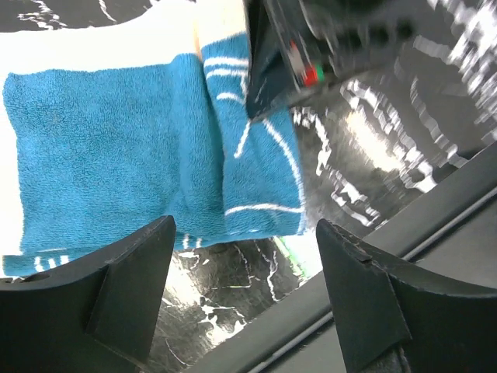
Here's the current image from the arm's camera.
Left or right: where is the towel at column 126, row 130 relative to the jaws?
Left!

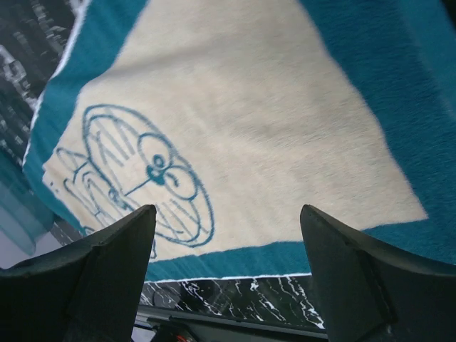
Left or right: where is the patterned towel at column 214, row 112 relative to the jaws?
Left!

